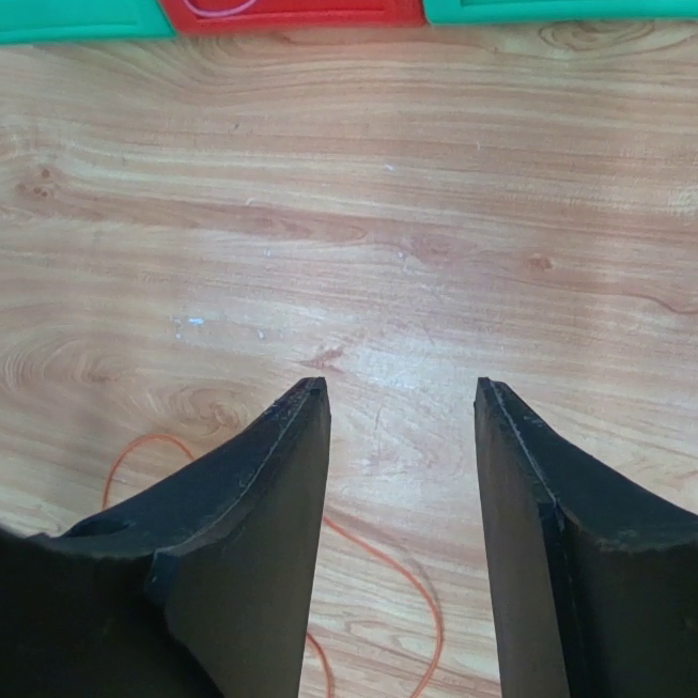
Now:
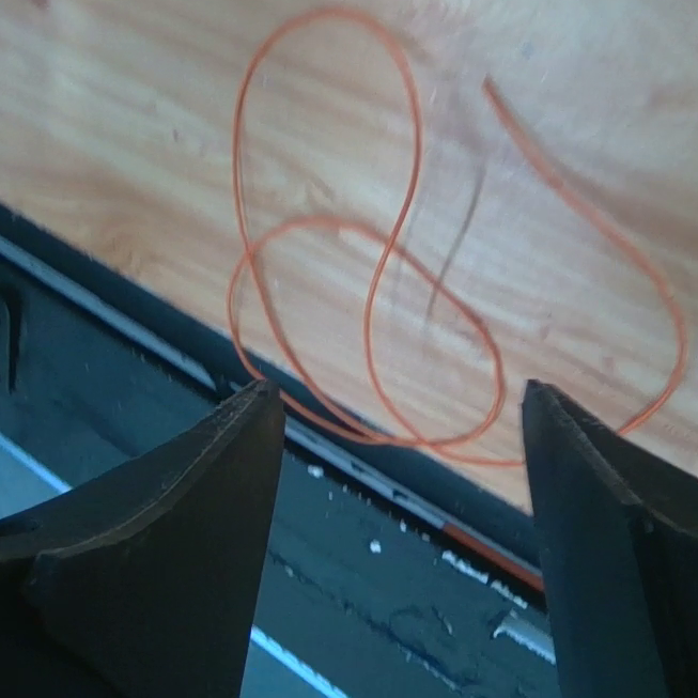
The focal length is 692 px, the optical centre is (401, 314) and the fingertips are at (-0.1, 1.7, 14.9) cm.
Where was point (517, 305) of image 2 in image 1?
[325, 610]
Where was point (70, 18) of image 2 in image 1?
out of view
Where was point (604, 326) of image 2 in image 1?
[384, 614]
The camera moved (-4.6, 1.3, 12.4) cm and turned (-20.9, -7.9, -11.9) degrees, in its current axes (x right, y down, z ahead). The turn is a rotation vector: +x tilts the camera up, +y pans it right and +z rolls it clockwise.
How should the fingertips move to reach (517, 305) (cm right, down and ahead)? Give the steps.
Same point in image 1: (325, 610)
Lens distortion: small
Corrected for the turn = (325, 610) rotated by (20.9, 7.9, 11.9) degrees = (394, 331)
Shift in x = 394 - 517 = -123 px
Pixels from centre = 394 - 401 = -7 px
Depth = (focal length × move right - pixels from centre × move ahead) / shift = (692 × (-4.6) - (-7) × 12.4) / (-123) = (-3183.2 - (-86.8)) / (-123) = -3096.4 / (-123) = 25.2 cm
Right of the camera = (x - centre x) × depth / focal length = (517 - 401) × 25.2 / 692 = 4.2 cm
Down from the camera = (y - centre y) × depth / focal length = (305 - 314) × 25.2 / 692 = -0.3 cm
From the fingertips = (right, down, depth) - fingertips = (4.2, -0.3, 25.2) - (-0.1, 1.7, 14.9) = (4.3, -2.0, 10.3) cm
Is that point where the fingertips would close? no
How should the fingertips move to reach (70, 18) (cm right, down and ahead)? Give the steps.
Same point in image 1: out of view, so can't triangulate
Depth by eye ≈ 31.1 cm
Right of the camera ≈ -15.1 cm
Down from the camera ≈ -13.5 cm
From the fingertips = (right, down, depth) - fingertips = (-15.1, -13.5, 31.1) - (-0.1, 1.7, 14.9) = (-15.0, -15.2, 16.2) cm
Is that point where the fingertips would close? no
